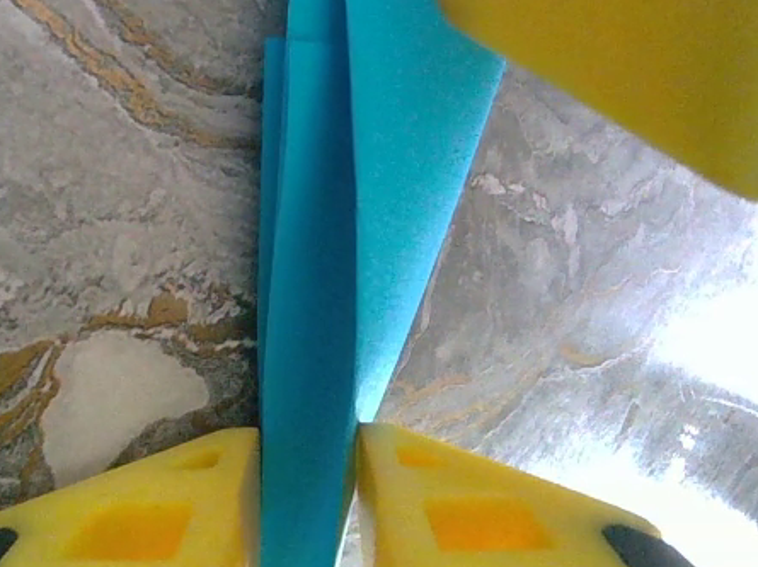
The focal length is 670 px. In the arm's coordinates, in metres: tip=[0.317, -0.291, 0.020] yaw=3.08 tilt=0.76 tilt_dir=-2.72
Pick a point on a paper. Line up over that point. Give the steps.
Paper: pixel (373, 143)
Spot straight below the gripper: (305, 463)
Gap right in the image ≈ 0.007 m
Gap up in the image ≈ 0.045 m
Image right, in the arm's axes = (cos(yaw), sin(yaw)) = (cos(3.08), sin(3.08)) = (-0.998, 0.062)
Image up, in the arm's axes = (-sin(yaw), cos(yaw)) = (-0.062, -0.998)
Move = gap right * image right + gap up * image up = 0.007 * (-0.998, 0.062) + 0.045 * (-0.062, -0.998) = (-0.010, -0.044) m
Target = tip + move = (0.317, -0.291) + (-0.010, -0.044) = (0.307, -0.335) m
Distance to move = sqrt((-0.010)^2 + (-0.044)^2) = 0.045 m
Already lined up (within 0.02 m)? 0.045 >= 0.02, so no
